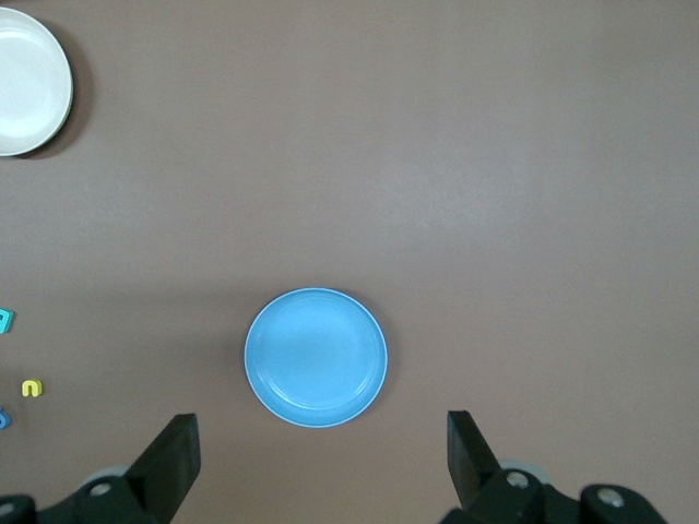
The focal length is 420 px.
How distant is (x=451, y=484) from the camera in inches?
24.05

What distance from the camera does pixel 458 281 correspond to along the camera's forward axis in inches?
23.27

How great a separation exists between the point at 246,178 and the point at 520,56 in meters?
0.41

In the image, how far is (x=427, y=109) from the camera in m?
0.58

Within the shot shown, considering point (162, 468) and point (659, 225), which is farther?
point (659, 225)

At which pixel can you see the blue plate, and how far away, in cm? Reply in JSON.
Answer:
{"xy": [315, 356], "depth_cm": 60.0}

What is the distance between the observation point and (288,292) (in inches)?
23.68

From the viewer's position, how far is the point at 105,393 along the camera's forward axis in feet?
2.04

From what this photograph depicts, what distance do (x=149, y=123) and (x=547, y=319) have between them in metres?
0.62

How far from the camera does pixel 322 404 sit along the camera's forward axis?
603 millimetres

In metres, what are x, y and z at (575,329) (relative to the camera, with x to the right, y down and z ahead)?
(0.313, 0.092, 0.588)

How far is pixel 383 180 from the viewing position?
1.924 ft

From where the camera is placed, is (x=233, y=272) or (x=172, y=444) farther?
(x=233, y=272)

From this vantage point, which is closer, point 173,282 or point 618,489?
point 618,489

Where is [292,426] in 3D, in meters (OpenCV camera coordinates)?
(-0.087, 0.237, 0.615)

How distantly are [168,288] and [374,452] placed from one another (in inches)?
14.99

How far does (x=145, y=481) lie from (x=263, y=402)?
0.50 meters

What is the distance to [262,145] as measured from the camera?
58.9cm
